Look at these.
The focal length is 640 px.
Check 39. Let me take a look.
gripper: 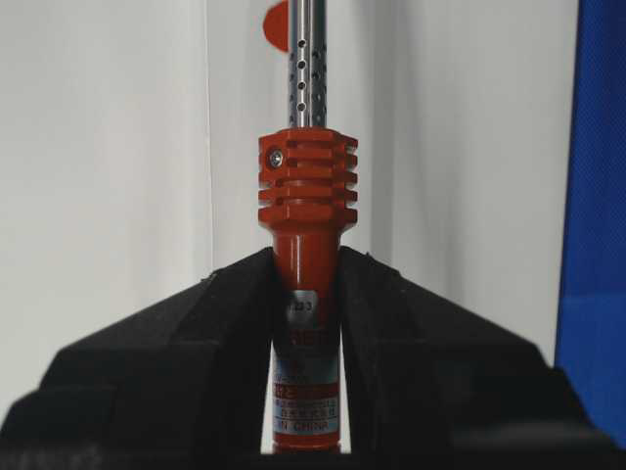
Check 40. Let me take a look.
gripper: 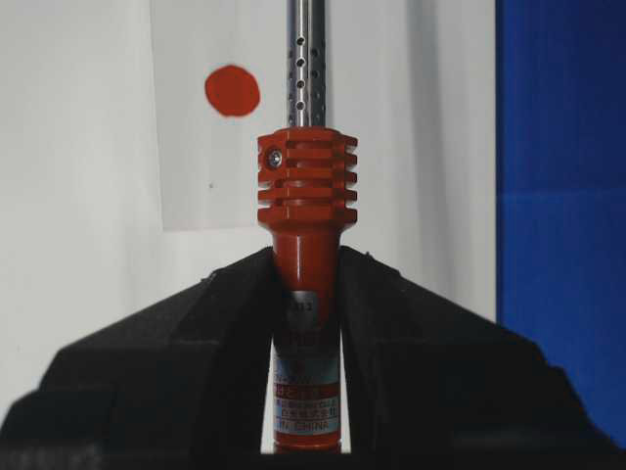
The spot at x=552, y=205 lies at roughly 285 mm from the camera.
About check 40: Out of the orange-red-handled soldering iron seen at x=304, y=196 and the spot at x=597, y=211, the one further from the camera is the spot at x=597, y=211.
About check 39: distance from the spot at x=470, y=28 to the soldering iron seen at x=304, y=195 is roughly 127 mm
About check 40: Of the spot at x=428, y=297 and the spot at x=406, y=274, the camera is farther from the spot at x=406, y=274.
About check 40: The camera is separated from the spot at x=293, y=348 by 150 mm.
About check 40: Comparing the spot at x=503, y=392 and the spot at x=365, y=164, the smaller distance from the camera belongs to the spot at x=503, y=392.
